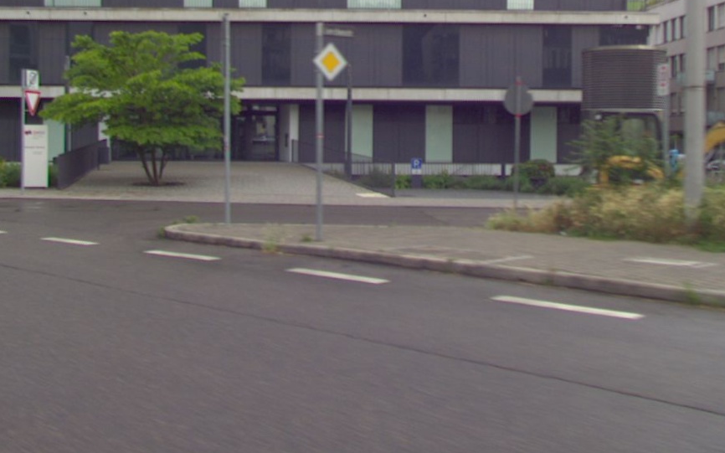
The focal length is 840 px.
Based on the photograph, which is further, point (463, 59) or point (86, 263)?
point (463, 59)

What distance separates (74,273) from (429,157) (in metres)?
31.9

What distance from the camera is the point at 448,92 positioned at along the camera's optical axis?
39457 mm

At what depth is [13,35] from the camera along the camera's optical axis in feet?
129

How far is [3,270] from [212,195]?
17832mm

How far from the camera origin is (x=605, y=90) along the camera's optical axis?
32583 millimetres

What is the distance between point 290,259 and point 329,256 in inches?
27.7

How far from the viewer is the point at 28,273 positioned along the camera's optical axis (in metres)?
11.4

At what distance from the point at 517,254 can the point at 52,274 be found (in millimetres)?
6303

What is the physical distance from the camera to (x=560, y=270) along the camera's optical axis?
10.1 metres

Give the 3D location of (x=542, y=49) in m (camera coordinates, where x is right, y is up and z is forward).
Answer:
(8.60, 8.20, 39.14)

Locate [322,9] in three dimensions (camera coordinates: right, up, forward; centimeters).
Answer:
(-198, 1056, 4104)

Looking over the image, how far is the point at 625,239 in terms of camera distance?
13.8 meters

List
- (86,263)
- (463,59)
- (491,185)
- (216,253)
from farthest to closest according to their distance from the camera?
(463,59)
(491,185)
(216,253)
(86,263)

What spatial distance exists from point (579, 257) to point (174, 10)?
33171 millimetres

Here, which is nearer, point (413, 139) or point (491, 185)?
point (491, 185)

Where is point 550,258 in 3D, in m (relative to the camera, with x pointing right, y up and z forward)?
(2.60, -0.41, 11.63)

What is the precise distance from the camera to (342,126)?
41700mm

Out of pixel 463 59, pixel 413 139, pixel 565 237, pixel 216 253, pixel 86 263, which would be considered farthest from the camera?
pixel 413 139

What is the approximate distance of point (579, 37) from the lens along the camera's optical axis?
39.1 metres

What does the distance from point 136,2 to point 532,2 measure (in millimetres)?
19895

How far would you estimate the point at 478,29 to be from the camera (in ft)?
128
